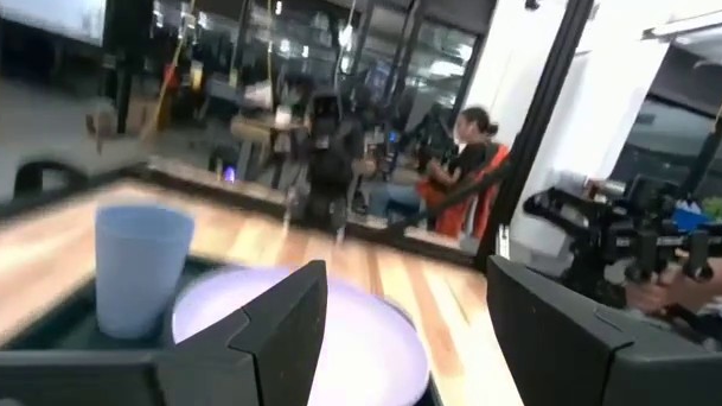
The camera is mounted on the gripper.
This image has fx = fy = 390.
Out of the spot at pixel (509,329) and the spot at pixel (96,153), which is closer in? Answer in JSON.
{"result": "spot at pixel (509,329)"}
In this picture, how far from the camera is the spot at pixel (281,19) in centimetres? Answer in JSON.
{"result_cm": 426}
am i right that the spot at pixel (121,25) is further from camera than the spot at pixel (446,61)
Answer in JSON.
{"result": false}
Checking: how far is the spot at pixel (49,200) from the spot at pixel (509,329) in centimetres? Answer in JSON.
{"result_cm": 66}
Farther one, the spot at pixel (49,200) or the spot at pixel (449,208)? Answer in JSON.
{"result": "spot at pixel (449,208)"}
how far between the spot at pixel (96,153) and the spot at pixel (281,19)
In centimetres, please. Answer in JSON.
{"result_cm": 232}
